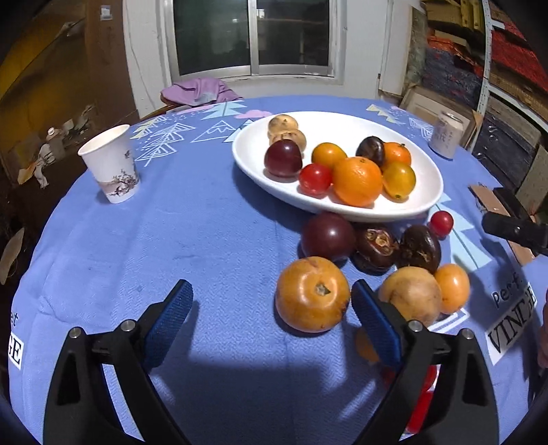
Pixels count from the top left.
**Question:** I need to know: is the large orange fruit at (313, 293) over 200 mm from the camera?
**Answer:** no

**Question:** how far away is the surface at (177, 105) from the camera in this shot
**Answer:** 887 mm

**Question:** Which is closest to the camera between the dark plum at (328, 236) and the pale yellow fruit at (411, 295)?
**Answer:** the pale yellow fruit

**Question:** What's the camera depth reading for the surface at (435, 222)?
**Answer:** 167 mm

**Question:** How far does the camera sit from the surface at (333, 74)?
**Answer:** 1193 mm

**Question:** Tell me how far into the scene the surface at (192, 227) sits, measured from the camera.
**Answer:** 182 mm

**Question:** How far off is the pale yellow fruit at (411, 295) from the dark plum at (328, 236)?
**Answer:** 66 mm

